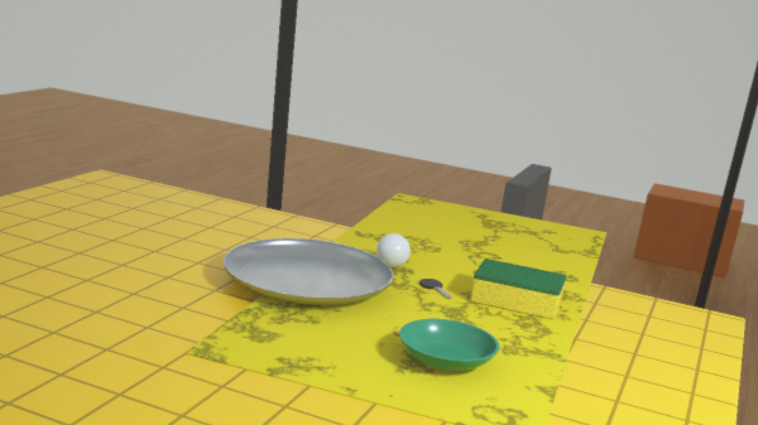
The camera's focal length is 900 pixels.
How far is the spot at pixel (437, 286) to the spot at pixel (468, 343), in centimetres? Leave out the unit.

16.2

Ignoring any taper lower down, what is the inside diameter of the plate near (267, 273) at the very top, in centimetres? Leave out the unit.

18.3

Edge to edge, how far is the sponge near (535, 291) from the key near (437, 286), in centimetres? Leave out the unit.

2.0

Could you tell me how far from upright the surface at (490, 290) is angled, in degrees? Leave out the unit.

1

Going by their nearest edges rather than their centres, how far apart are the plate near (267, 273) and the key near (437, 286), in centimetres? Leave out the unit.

3.9

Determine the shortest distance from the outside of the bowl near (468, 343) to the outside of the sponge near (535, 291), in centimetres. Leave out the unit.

11.4

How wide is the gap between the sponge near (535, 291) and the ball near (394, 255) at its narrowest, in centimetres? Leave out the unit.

8.8

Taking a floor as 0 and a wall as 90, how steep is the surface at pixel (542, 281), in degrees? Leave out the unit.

2

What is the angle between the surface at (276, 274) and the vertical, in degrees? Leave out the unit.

90

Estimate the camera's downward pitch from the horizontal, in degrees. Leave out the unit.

16

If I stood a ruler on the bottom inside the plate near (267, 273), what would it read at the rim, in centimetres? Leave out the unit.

1.5

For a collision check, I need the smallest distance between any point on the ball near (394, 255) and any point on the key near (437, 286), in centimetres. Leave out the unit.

3.6

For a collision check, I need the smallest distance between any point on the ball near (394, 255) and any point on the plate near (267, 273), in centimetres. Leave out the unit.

1.2

